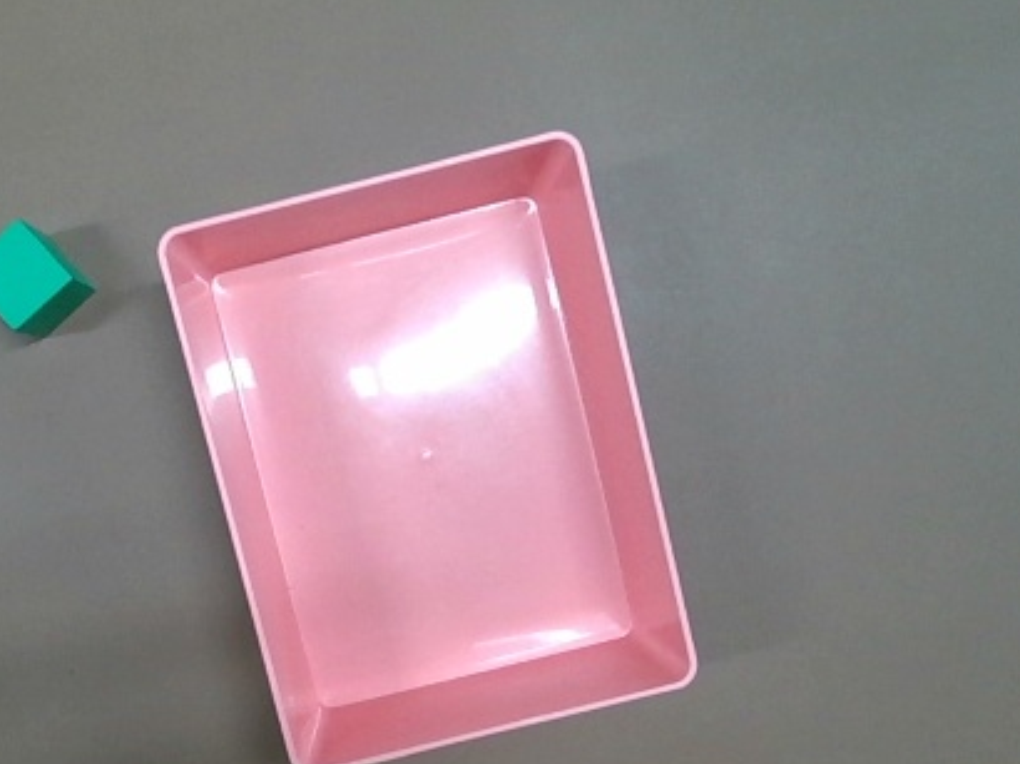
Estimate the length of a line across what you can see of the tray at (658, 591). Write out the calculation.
Physical size ≈ 32.3 cm
Edges: (365, 182), (502, 730)
Size in the image = √((502 - 365)² + (730 - 182)²) = 565 px
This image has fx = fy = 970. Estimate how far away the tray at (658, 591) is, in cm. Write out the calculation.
Depth = focal length × physical size / size in the image = 970 × 32.3 / 565 = 55.5 cm
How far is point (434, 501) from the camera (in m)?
0.64
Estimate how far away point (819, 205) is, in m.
0.62
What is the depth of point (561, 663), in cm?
62.9
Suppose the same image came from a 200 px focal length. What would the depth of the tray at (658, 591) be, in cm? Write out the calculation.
Depth = focal length × physical size / size in the image = 200 × 32.3 / 565 = 11.4 cm
